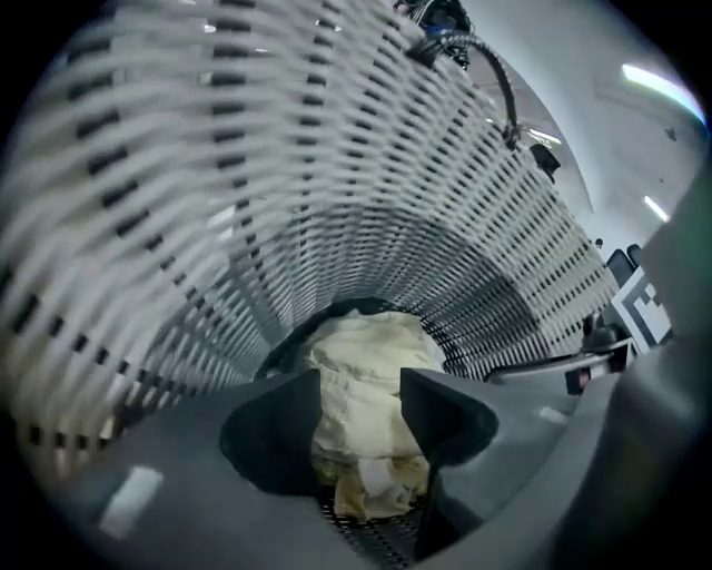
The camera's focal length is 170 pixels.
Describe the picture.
A wrist-camera view shows a gripper reaching into a woven basket with pale yellowish fabric at the bottom, in a room with ceiling lights.

Depth of the point at (x=477, y=281) from the viewer in inches? A rough figure will do. Format: JSON
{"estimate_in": 9}

Find the depth of the point at (x=412, y=305). Measure in inches. A rough figure will do. Format: JSON
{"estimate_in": 11}

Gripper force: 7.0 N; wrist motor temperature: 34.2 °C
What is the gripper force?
7.0 N

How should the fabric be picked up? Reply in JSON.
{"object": "pale yellowish fabric", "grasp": "pinch a raised fold between the two jaws", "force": "gentle but firm", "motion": "lift slowly, keeping clear of the woven sides"}

For the point at (x=349, y=369) and the point at (x=368, y=333), which is farther from the camera? Format: JSON
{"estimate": "point at (x=368, y=333)"}

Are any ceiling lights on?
Yes, they are lit.

Range to the point at (x=425, y=145) in inches? A rough figure will do. Format: JSON
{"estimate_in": 4}

